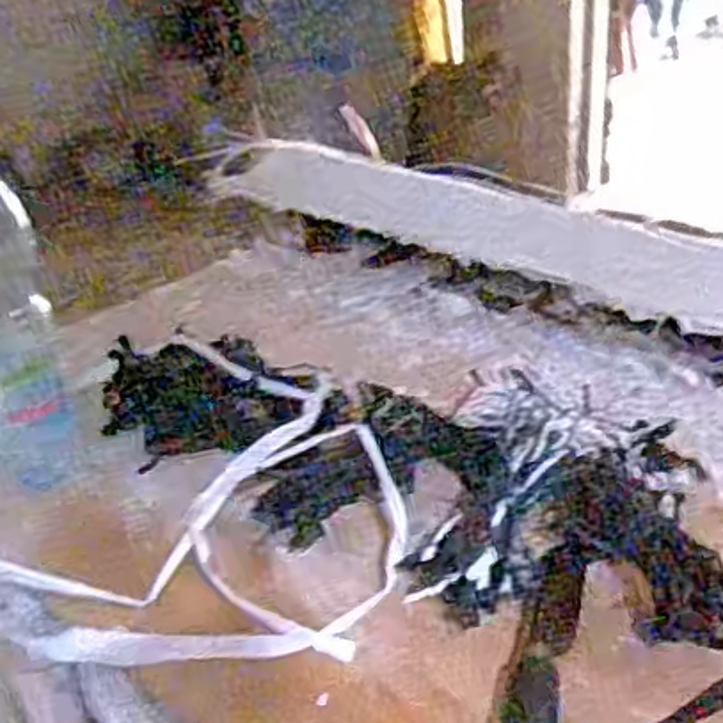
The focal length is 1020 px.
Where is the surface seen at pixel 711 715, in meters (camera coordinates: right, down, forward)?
(0.171, 0.172, 0.479)

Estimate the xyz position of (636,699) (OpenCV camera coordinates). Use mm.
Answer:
(138, 168, 492)

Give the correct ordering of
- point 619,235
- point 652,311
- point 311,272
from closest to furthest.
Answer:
point 652,311 → point 619,235 → point 311,272

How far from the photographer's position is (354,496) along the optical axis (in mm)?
619

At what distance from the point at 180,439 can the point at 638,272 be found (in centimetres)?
36.1

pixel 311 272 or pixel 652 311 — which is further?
pixel 311 272

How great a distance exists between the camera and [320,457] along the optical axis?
24.35 inches

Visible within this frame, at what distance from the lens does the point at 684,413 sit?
700 mm

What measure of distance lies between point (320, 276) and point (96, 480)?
32.6cm

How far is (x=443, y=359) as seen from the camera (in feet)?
2.620

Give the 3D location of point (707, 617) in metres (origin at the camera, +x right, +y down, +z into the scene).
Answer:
(0.182, 0.134, 0.519)

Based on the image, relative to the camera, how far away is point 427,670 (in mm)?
511

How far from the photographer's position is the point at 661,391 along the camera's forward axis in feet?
2.375

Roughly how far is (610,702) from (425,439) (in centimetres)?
22.7

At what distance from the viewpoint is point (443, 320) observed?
0.857 m

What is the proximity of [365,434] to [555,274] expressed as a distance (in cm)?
24.7

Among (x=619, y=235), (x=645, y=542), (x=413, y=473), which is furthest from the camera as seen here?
(x=619, y=235)

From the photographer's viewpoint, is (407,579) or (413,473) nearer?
(407,579)

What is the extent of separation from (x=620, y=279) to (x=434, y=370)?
156mm

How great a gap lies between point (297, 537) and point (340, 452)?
5.9 cm

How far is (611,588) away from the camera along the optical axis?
54.3 cm

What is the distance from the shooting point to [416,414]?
67.7 cm
